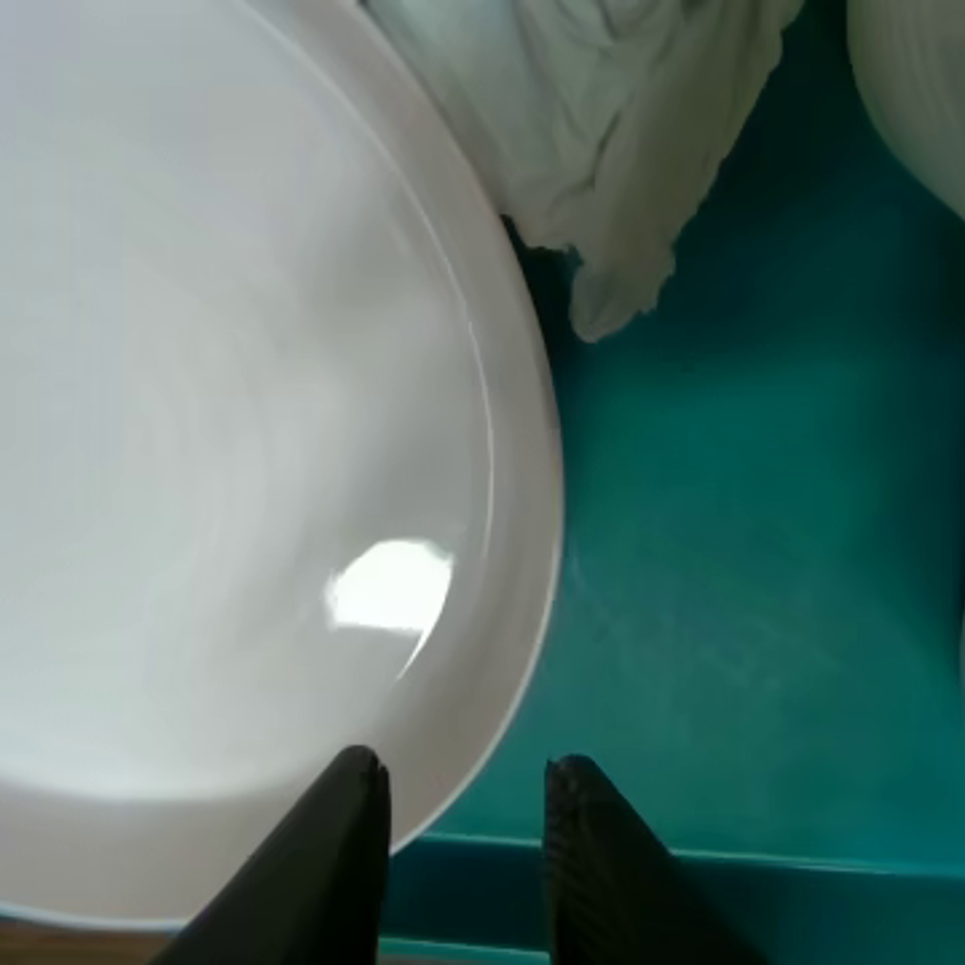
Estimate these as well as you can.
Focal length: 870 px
- Which ways, and how much each, should the gripper shift so its fingertips land on the white plate near (x=87, y=470) (cm)?
- Left 6.4cm; up 1.0cm; forward 6.2cm.
